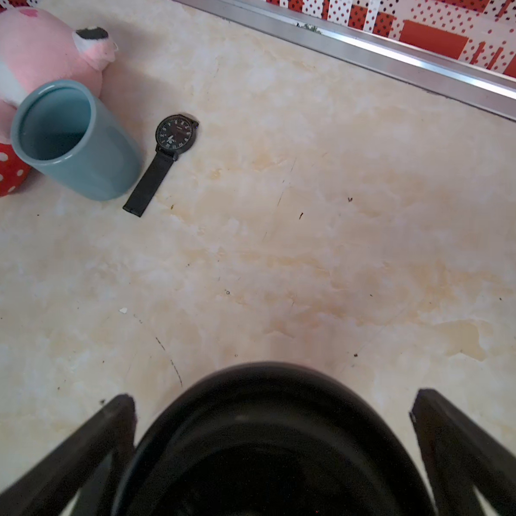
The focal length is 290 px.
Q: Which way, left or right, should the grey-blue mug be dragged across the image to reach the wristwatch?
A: Right.
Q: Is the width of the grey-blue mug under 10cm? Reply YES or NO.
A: YES.
